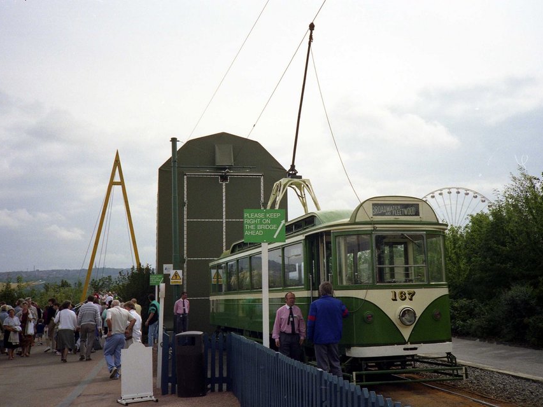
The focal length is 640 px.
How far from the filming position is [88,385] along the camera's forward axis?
45.3 ft

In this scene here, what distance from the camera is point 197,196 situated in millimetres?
32594

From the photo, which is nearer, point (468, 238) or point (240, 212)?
point (468, 238)

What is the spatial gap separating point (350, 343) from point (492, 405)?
2.52m

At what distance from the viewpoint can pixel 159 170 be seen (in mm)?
32467

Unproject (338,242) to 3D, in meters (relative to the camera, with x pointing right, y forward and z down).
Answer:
(1.22, 11.50, 0.71)

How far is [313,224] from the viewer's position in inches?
502

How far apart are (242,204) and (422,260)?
72.7 ft

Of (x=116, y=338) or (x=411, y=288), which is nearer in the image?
(x=411, y=288)

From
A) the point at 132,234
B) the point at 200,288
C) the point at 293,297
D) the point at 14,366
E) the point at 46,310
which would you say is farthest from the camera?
the point at 132,234

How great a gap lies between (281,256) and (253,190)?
64.2 feet

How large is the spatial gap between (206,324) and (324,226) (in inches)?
843

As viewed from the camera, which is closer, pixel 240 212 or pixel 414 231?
pixel 414 231

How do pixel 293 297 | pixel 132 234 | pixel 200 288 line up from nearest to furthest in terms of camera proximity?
pixel 293 297
pixel 200 288
pixel 132 234

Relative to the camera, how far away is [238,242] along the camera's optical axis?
19674 millimetres

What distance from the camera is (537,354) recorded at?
16162 mm

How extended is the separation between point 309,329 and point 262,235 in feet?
5.94

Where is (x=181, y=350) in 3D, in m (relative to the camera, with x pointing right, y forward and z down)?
(-1.67, 11.89, 2.74)

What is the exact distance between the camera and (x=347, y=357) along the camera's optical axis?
11425 mm

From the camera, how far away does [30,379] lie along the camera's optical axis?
15153mm

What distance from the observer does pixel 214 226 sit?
32.5m

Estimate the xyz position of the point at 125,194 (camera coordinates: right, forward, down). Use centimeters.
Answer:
(-1005, 4407, -64)

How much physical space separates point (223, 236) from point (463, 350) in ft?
54.7
